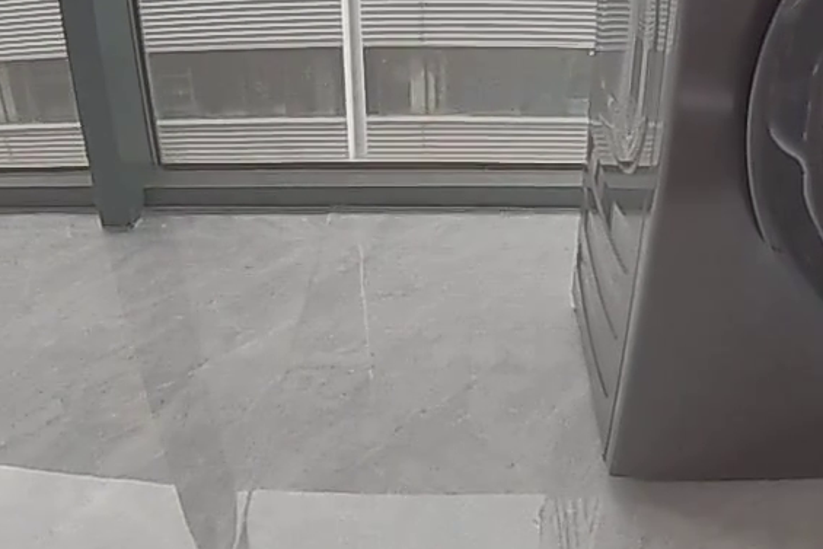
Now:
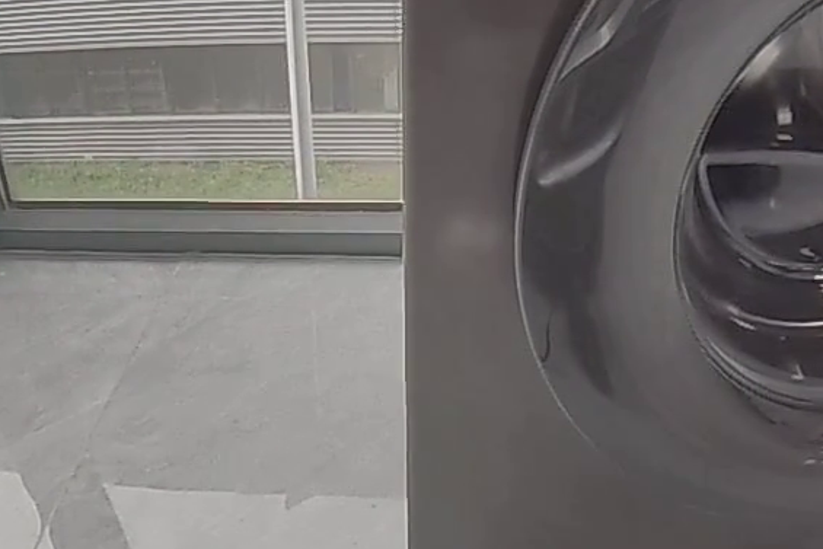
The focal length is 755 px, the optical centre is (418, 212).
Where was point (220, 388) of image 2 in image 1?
[396, 308]
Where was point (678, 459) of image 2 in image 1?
out of view
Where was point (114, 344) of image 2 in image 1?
[289, 277]
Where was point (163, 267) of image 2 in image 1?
[314, 217]
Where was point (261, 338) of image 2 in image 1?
[420, 270]
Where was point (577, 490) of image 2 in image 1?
[758, 326]
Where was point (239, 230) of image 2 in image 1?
[381, 185]
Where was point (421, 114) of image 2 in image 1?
[689, 34]
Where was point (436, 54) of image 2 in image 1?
out of view
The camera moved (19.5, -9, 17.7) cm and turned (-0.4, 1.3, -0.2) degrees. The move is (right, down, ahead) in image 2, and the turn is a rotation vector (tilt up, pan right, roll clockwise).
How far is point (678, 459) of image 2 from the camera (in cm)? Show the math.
In image 1: out of view, so can't triangulate
Estimated depth ≈ 49.0 cm
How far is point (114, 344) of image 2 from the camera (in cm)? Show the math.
In image 1: (289, 277)
Lens distortion: too large to triangulate
Estimated depth ≈ 101.2 cm
